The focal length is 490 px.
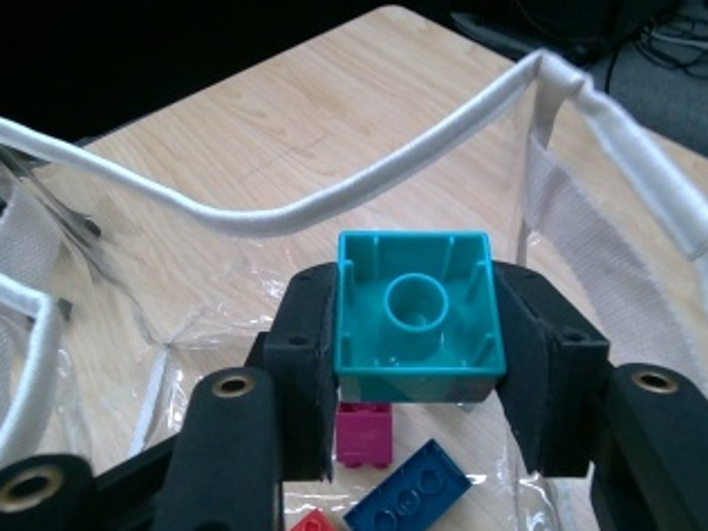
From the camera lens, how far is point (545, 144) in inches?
6.94

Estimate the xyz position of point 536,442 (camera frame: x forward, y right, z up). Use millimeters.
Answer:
(76, 29, -28)

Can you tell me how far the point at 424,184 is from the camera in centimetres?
41.2

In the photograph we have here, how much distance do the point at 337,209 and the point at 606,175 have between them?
0.34 meters

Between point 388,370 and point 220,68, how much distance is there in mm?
1233

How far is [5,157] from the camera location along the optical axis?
180 mm

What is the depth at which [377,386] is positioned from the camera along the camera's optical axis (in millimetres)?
92

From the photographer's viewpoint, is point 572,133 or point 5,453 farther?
point 572,133

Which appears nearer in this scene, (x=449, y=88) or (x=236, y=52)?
(x=449, y=88)

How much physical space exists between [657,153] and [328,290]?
0.10 metres

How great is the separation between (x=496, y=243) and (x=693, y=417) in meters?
0.32

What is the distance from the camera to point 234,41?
116.3cm

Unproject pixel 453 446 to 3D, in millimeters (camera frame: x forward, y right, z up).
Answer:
(282, 58, -106)

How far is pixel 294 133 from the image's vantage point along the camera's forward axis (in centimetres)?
47.0

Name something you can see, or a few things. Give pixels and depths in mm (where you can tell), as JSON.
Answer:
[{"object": "teal square hollow-bottomed plastic brick", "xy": [417, 319]}, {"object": "blue studded brick", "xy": [413, 489], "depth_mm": 254}, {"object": "magenta brick", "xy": [366, 438], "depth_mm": 269}]

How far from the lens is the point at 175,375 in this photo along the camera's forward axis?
32.7 centimetres

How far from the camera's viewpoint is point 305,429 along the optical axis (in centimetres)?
7.4

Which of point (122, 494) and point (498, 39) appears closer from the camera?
point (122, 494)
